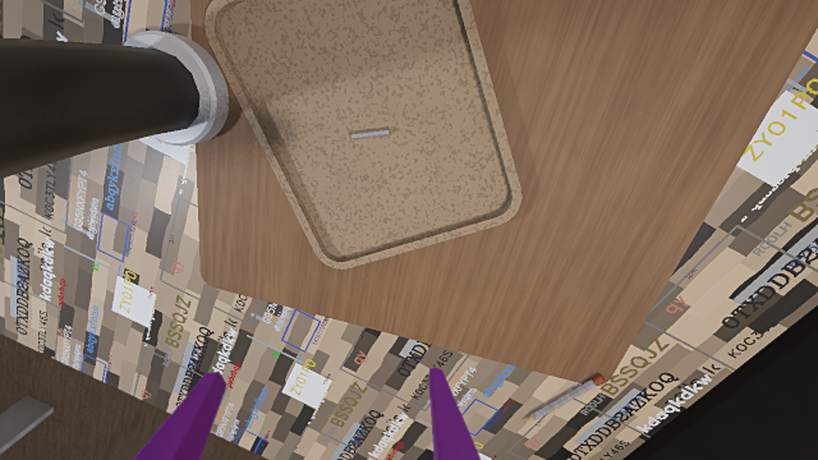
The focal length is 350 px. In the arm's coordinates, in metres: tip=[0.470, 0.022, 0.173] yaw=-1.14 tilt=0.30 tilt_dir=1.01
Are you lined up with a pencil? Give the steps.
Pencil: at (566, 398)
Spot straight below the gripper: (414, 186)
Gap right in the image ≈ 0.167 m
Gap up in the image ≈ -0.222 m
Image right, in the arm's axes = (cos(yaw), sin(yaw)) = (cos(-1.14), sin(-1.14)) = (0.418, -0.909)
Image up, in the arm's axes = (-sin(yaw), cos(yaw)) = (0.909, 0.418)
Move = gap right · image right + gap up · image up = 0.167 · (0.418, -0.909) + (-0.222) · (0.909, 0.418) = (-0.132, -0.245) m
Target = tip + move = (0.470, 0.022) + (-0.132, -0.245) = (0.338, -0.223) m
Distance to move = √((-0.132)² + (-0.245)²) = 0.278 m
Lined up (within 0.02 m)? 0.278 ≥ 0.02, so no
